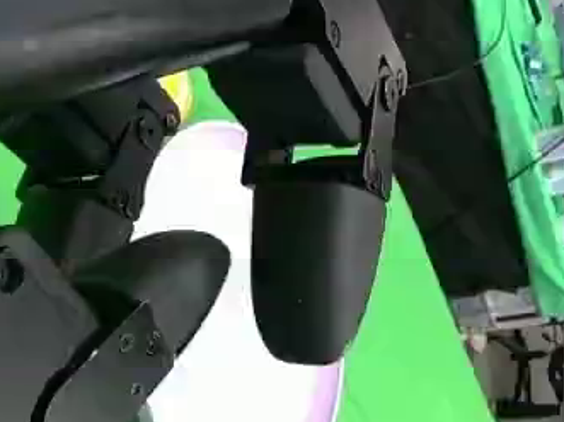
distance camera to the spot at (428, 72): 96.1 cm
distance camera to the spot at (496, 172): 97.4 cm
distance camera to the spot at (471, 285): 105.2 cm
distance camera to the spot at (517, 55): 98.2 cm
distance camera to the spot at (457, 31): 93.0 cm
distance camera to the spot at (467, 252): 103.4 cm
